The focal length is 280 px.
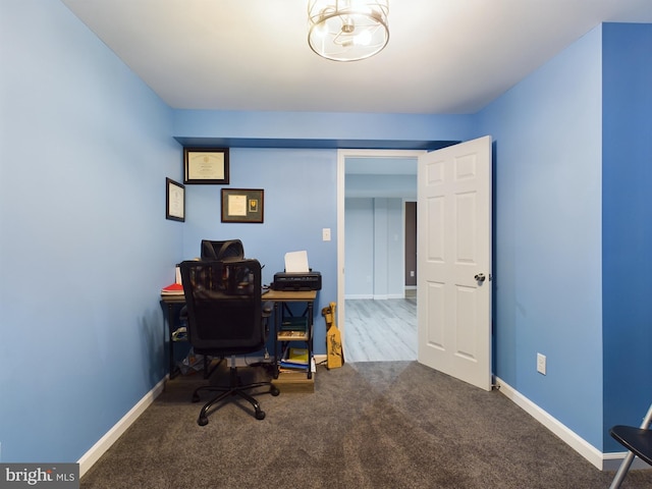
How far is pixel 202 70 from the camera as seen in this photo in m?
1.85

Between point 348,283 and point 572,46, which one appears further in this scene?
point 348,283

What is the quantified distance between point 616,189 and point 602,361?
2.93 feet

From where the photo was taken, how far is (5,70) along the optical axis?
1.05 metres

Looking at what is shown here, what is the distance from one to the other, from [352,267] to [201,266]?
4247mm

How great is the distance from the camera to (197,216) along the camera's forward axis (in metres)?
2.66

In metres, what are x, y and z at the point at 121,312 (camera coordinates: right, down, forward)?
(-1.26, 0.42, 1.72)

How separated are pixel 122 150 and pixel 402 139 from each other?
216cm

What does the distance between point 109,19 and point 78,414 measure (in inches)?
78.4

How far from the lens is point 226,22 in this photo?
1435 mm

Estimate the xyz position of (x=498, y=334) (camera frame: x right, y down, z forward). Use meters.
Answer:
(1.41, 0.73, 2.27)

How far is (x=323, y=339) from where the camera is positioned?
9.05 feet

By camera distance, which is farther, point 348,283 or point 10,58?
point 348,283

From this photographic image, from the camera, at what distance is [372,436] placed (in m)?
1.68

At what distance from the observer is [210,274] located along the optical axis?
171cm

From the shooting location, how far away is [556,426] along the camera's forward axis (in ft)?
5.57

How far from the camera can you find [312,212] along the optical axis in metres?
2.76

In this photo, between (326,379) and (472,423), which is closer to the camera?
(472,423)

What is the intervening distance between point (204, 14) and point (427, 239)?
2280mm

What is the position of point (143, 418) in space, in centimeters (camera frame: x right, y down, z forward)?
(-123, 116, 187)

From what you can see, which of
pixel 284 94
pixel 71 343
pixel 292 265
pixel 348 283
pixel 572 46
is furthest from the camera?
pixel 348 283

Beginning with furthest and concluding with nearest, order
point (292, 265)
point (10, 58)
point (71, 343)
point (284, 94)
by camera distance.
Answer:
1. point (292, 265)
2. point (284, 94)
3. point (71, 343)
4. point (10, 58)

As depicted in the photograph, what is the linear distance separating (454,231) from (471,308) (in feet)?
2.13
